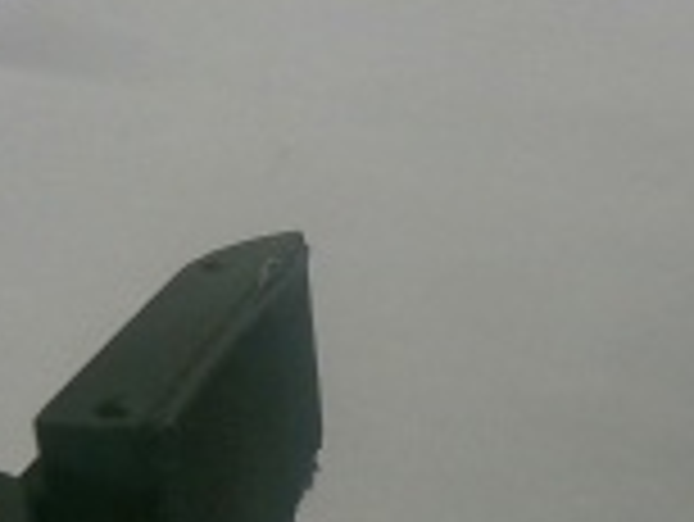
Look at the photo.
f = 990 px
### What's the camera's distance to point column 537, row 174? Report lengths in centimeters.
19.0 cm

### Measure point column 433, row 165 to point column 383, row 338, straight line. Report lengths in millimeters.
40 mm

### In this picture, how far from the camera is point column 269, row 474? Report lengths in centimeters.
9.0 cm

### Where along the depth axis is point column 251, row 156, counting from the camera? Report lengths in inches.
8.3 in

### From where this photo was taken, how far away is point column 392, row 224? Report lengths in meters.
0.192 m

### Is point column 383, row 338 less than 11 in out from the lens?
Yes

